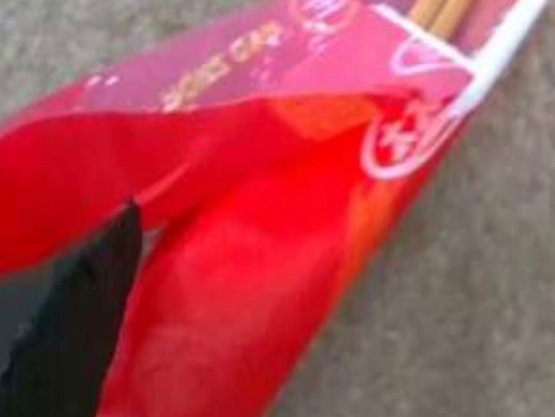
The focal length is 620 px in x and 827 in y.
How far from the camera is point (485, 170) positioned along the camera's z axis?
0.565ft

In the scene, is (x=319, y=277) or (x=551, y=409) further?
(x=551, y=409)

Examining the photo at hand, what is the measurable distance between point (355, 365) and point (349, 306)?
0.039 feet

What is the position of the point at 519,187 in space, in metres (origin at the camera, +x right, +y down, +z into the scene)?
(0.070, -0.004, 0.171)

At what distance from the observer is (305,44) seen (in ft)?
0.493

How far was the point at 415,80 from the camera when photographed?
141 mm

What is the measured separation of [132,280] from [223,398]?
26mm

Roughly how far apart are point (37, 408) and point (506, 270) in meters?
0.122

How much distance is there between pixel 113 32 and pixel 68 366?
0.108 m

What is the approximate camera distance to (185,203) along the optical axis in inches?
5.30

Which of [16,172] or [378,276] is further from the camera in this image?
[378,276]

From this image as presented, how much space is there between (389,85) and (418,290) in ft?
0.146

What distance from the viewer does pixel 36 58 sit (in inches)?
7.28

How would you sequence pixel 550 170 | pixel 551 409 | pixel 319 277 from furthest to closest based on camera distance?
pixel 550 170 → pixel 551 409 → pixel 319 277

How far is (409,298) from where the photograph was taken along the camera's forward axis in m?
0.160

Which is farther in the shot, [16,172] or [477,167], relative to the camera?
[477,167]

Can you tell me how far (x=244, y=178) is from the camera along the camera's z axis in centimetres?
13.5

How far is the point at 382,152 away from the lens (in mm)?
135

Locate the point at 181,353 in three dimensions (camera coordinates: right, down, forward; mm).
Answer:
(-18, 21, 121)

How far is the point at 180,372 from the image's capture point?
0.120 meters

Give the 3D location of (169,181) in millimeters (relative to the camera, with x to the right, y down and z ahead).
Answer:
(-22, -4, 133)

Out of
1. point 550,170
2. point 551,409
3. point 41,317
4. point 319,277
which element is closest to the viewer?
point 41,317

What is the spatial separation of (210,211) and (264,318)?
22mm
